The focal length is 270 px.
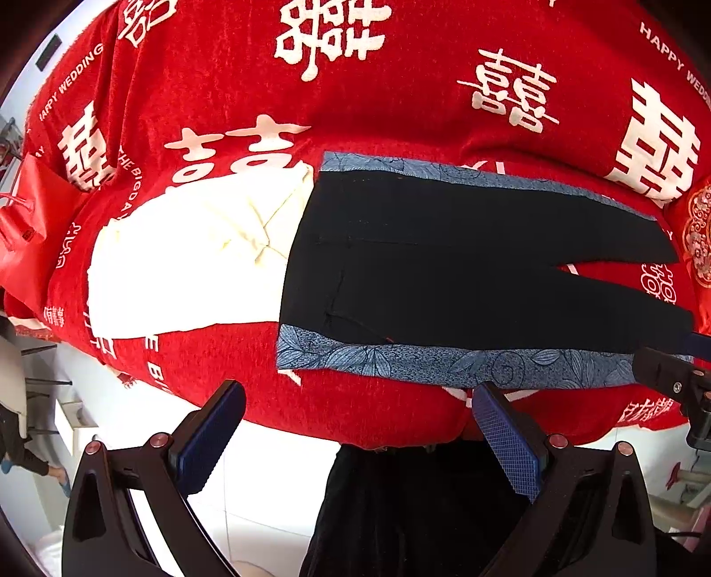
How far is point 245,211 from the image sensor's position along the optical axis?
0.407 meters

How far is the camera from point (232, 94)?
0.372m

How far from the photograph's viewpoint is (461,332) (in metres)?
0.319

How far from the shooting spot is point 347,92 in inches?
14.88

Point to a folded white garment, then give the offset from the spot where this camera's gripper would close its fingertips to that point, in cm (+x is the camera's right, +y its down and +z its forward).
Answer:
(191, 253), offset (-27.6, -11.6, 26.2)

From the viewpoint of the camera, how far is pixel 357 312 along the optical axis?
13.07 inches

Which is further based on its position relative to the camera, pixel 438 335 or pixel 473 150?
pixel 473 150

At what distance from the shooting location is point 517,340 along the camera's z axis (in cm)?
31.1

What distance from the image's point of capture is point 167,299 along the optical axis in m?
0.382

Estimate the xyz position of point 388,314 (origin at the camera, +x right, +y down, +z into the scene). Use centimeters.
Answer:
(3.7, 1.5, 33.0)

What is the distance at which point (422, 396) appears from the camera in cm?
33.2

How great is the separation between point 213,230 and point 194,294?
111mm

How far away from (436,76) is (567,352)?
1.571ft

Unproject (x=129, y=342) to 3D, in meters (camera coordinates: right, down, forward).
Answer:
(-0.435, 0.077, 0.388)

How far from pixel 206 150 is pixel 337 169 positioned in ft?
1.171

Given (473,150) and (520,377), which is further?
(473,150)

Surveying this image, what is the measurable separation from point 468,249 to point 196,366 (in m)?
0.439

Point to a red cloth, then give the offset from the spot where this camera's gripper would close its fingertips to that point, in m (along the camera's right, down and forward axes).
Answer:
(400, 89), offset (0.074, -0.400, 0.231)

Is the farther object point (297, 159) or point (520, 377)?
point (297, 159)

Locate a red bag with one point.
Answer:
(31, 222)
